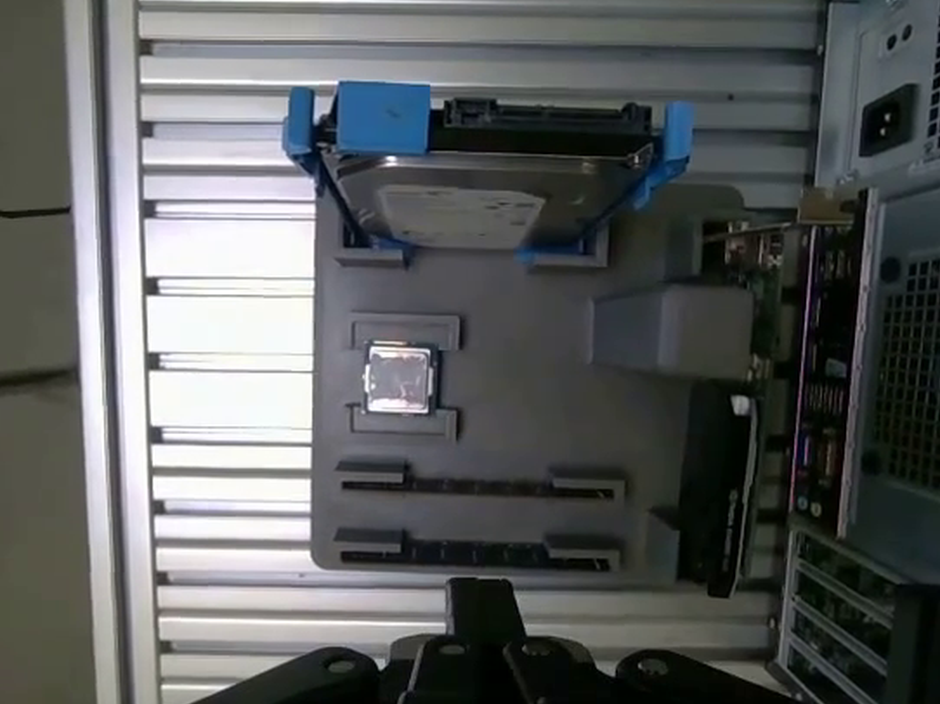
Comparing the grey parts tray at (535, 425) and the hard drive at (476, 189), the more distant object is the grey parts tray.
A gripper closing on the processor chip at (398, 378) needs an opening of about 35 mm.
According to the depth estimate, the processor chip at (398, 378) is 342 mm from the camera.
